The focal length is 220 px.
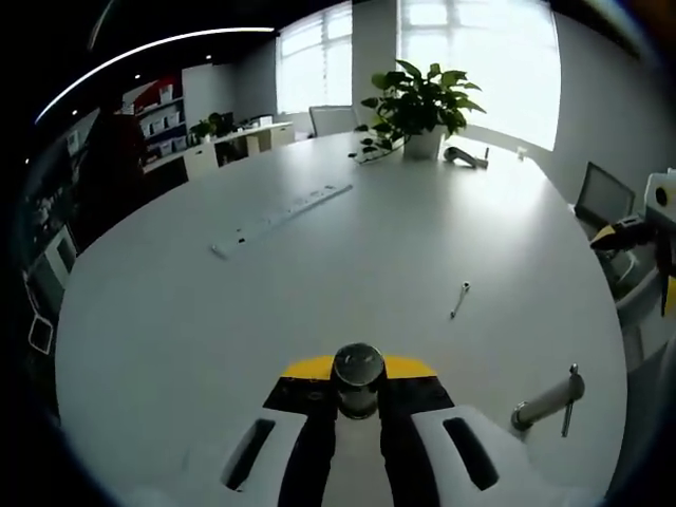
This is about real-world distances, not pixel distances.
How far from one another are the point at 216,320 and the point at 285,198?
0.291 metres

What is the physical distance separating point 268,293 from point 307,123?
370.7 centimetres

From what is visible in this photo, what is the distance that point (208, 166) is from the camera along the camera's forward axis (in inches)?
80.25

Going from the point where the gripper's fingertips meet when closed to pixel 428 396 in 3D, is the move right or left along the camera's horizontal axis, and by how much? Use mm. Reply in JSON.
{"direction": "right", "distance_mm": 25}

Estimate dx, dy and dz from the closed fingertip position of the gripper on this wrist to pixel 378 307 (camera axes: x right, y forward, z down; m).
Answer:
(0.020, 0.097, -0.011)

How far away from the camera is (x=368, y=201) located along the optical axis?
0.399 metres

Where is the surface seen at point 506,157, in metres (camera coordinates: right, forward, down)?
(0.889, 0.991, -0.586)

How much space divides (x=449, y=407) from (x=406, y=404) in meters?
0.016

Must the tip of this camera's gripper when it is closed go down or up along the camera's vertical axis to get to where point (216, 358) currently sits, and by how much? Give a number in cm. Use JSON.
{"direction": "down", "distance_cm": 3.3}

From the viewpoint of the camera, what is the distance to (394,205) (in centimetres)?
38.7

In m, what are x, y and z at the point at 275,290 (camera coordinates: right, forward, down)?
(-0.085, 0.229, 0.035)

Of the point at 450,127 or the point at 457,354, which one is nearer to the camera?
the point at 457,354

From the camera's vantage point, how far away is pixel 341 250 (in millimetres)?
282

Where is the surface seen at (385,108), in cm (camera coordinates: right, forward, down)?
(9.9, 60.0, -48.2)

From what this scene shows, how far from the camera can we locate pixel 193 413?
0.379 feet

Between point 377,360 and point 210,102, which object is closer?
point 377,360

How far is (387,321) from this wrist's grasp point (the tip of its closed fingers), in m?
0.088

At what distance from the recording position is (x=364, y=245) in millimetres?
291

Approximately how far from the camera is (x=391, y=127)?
0.594 meters

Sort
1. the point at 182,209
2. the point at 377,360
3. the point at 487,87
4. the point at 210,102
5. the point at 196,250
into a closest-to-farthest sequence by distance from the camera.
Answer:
the point at 377,360, the point at 196,250, the point at 182,209, the point at 487,87, the point at 210,102

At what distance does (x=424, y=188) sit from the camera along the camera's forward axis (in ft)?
1.505

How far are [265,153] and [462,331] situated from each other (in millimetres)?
927

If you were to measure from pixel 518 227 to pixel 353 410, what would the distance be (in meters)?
0.419

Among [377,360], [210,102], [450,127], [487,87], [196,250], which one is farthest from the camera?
[210,102]

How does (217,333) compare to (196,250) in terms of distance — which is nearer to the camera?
(217,333)

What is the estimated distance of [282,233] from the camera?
0.315 m

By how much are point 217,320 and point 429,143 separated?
0.764m
